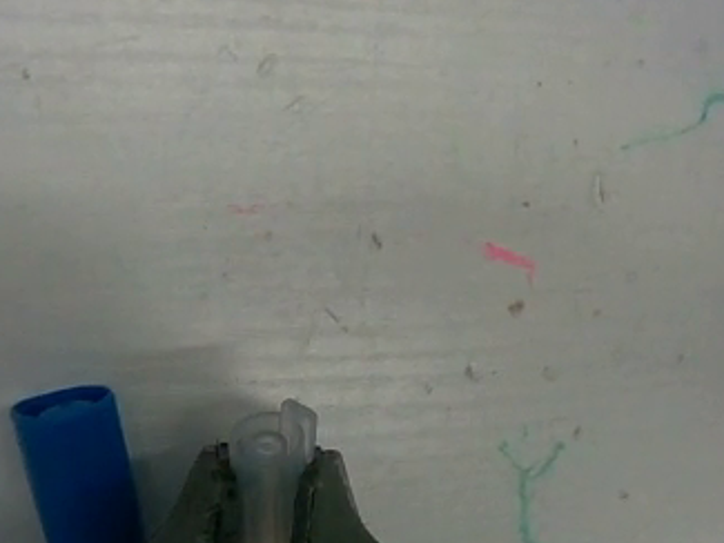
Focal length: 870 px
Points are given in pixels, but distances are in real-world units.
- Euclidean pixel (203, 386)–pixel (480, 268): 5.7 centimetres
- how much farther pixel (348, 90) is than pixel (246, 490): 3.5 centimetres
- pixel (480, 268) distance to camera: 16.7 centimetres
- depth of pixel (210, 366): 14.7 centimetres
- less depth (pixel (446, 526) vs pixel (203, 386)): Pixel (203, 386)
